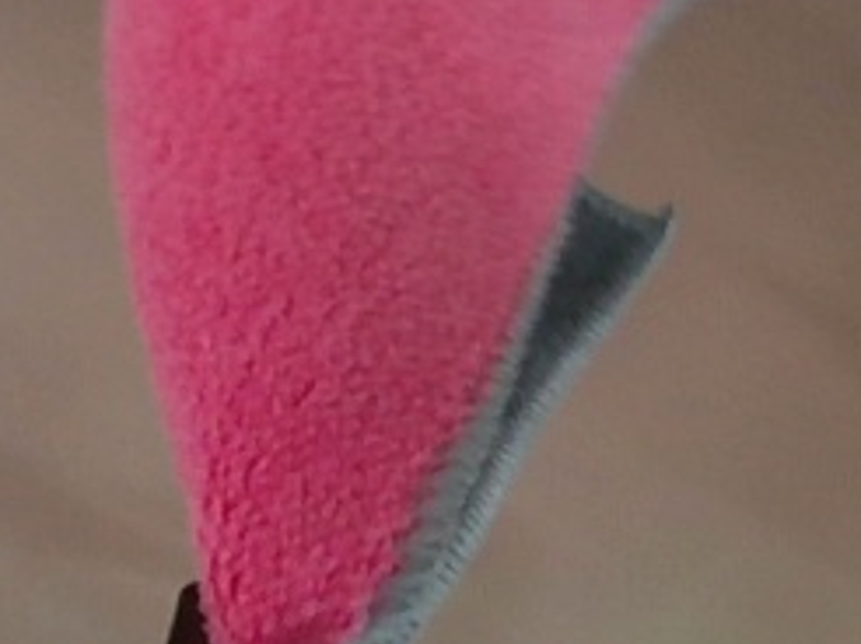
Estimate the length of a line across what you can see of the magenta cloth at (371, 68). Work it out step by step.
Real size: about 6.3 cm
Opposite edges: (111, 80), (628, 58)
Apparent size = sqrt((628 - 111)^2 + (80 - 58)^2) = 517 px
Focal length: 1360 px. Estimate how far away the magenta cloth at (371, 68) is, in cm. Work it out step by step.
Distance = focal length * real size / apparent size = 1360 * 6.3 / 517 = 16.6 cm
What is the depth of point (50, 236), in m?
0.657
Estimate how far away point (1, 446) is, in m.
0.749
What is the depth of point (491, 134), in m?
0.157
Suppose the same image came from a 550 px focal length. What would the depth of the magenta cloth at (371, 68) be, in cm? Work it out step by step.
Distance = focal length * real size / apparent size = 550 * 6.3 / 517 = 6.7 cm
